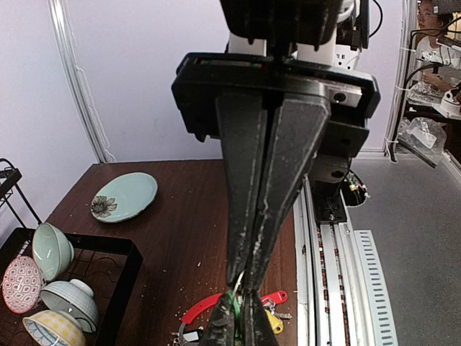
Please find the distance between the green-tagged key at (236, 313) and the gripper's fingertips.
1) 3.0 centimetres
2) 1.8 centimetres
2)
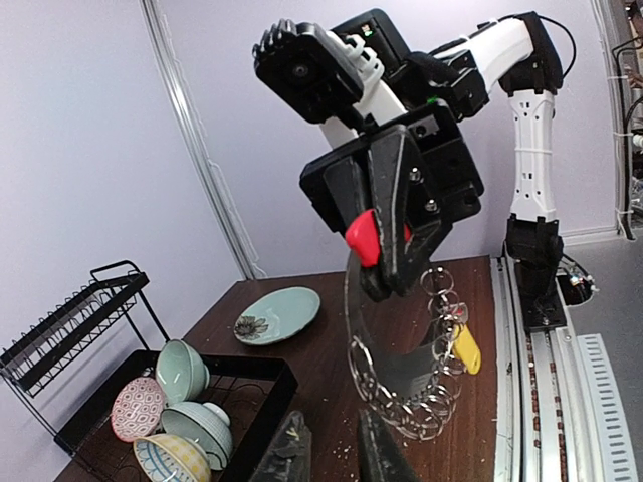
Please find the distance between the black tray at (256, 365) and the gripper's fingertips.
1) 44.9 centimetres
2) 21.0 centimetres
1)
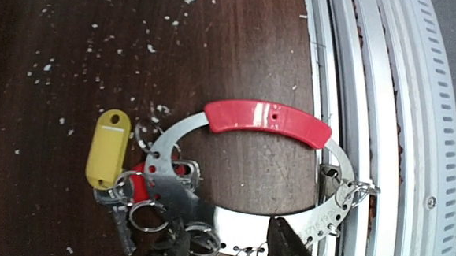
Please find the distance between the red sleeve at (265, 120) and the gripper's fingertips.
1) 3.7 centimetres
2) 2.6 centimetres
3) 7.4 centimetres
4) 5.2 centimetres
3)
